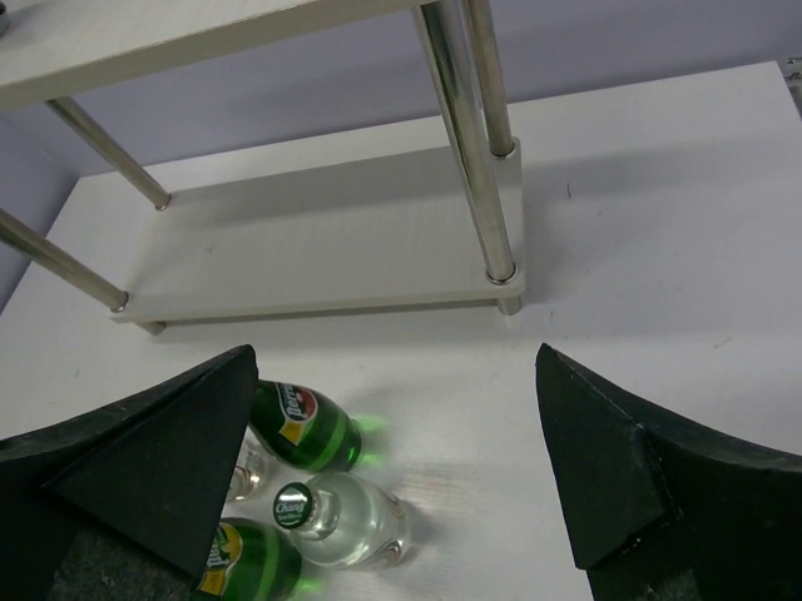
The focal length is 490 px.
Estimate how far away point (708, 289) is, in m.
0.459
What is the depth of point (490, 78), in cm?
45.3
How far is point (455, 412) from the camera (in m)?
0.473
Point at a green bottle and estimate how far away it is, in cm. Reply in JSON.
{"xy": [298, 425], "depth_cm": 38.8}
